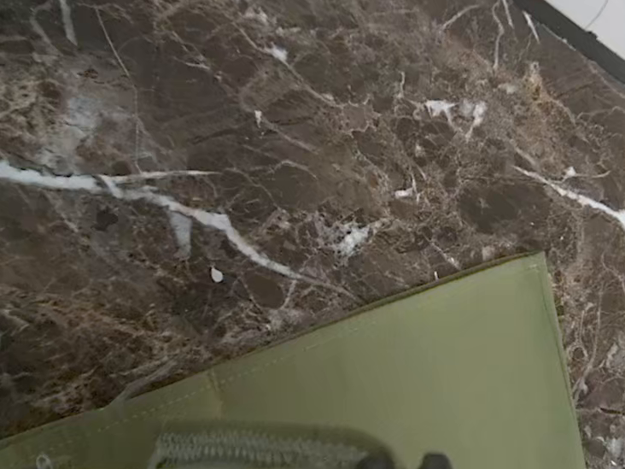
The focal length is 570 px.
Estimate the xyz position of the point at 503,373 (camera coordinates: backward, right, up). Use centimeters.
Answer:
(-31.1, 10.6, -7.0)

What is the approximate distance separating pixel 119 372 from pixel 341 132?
0.141 m

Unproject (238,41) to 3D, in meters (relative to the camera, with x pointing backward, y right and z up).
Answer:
(-0.280, -0.034, 0.089)

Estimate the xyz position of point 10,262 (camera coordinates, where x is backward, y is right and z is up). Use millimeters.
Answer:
(-239, -111, -8)

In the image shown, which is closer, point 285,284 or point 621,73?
point 285,284

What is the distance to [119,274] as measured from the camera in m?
0.252

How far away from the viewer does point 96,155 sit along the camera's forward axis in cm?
25.3

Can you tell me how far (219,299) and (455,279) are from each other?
4.89 inches

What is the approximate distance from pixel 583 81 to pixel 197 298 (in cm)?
28.4

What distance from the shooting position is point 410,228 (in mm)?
302

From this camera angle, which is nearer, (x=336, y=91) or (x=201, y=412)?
(x=201, y=412)

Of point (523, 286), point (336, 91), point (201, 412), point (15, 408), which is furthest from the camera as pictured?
point (523, 286)

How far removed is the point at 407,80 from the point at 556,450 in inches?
8.30

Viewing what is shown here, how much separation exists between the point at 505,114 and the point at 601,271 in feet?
0.375

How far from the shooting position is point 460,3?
1.094ft

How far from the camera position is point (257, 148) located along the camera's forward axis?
278 millimetres

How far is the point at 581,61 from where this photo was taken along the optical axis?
1.207 feet

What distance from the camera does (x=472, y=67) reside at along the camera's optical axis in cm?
33.1

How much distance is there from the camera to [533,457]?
1.026ft

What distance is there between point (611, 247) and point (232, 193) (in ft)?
0.816

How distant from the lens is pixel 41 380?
23.9cm

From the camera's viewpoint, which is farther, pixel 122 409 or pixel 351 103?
pixel 351 103

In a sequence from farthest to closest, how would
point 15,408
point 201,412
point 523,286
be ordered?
1. point 523,286
2. point 201,412
3. point 15,408
